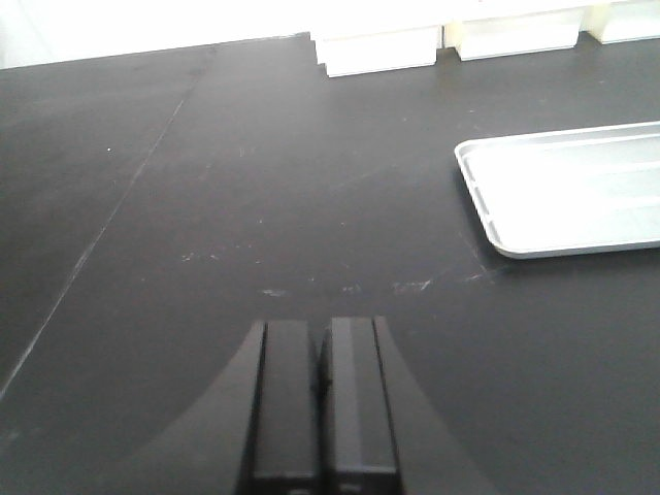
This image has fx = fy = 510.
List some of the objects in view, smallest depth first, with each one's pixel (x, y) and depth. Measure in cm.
- silver metal tray: [597, 189]; 35.8 cm
- white plastic bin: [530, 32]; 56.2 cm
- white plastic bin: [407, 47]; 57.7 cm

